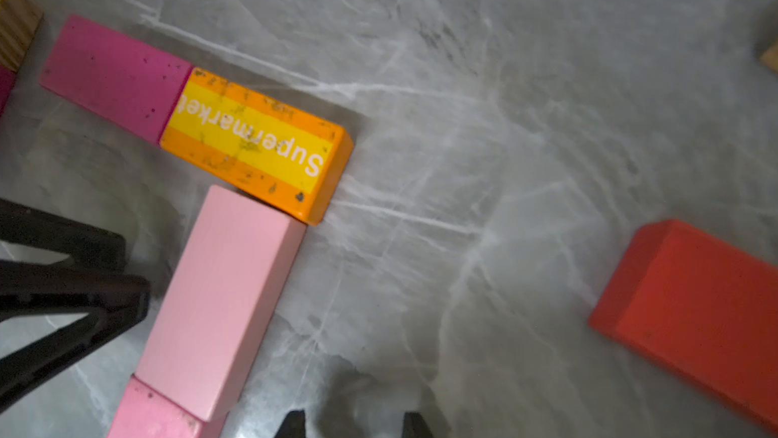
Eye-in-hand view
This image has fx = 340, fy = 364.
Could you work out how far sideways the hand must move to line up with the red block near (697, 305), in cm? Compared with the fingertips, the red block near (697, 305) sits off to the side by 7.8 cm to the right.
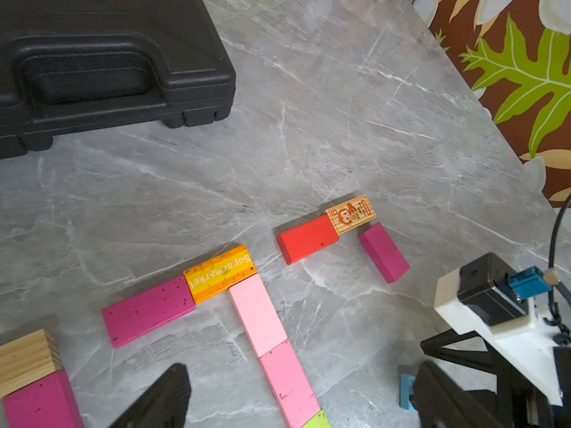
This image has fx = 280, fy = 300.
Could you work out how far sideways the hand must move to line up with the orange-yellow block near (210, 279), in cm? Compared with the fingertips, the orange-yellow block near (210, 279) sits off to the side by 7.8 cm to the left.
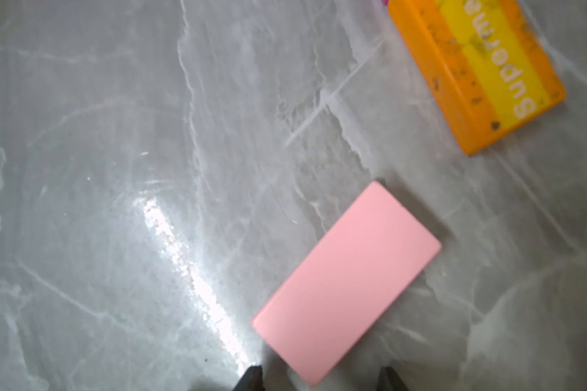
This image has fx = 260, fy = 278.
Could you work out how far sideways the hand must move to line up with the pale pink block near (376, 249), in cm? Compared with the fingertips, the pale pink block near (376, 249) sits off to the side by 1.7 cm to the right.
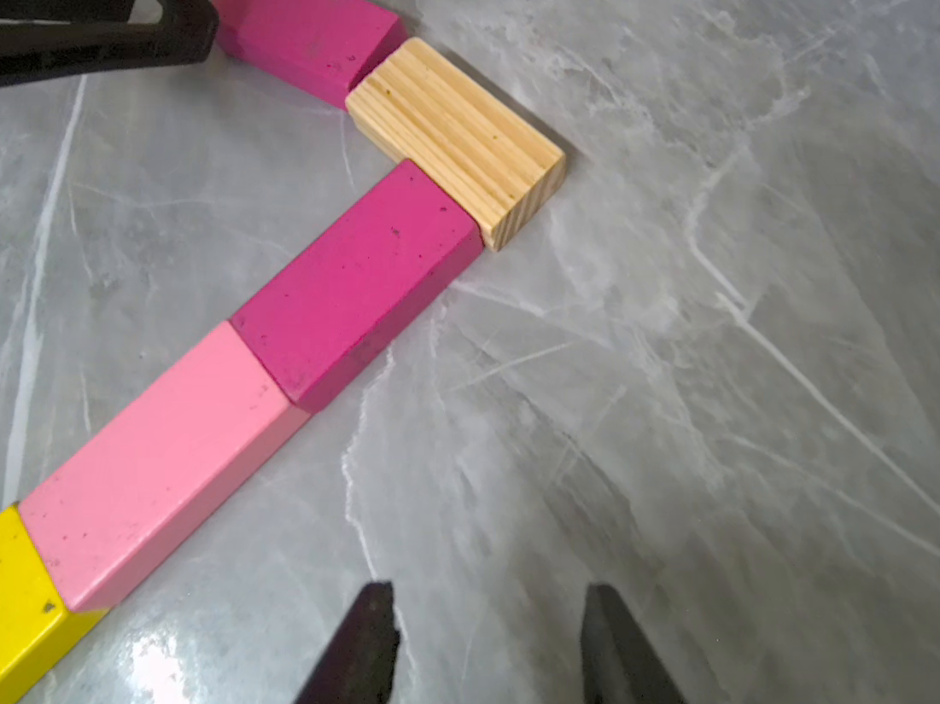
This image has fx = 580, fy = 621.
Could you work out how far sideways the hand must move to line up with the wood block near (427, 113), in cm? Compared with the fingertips, the wood block near (427, 113) sits off to the side by 1.8 cm to the left.
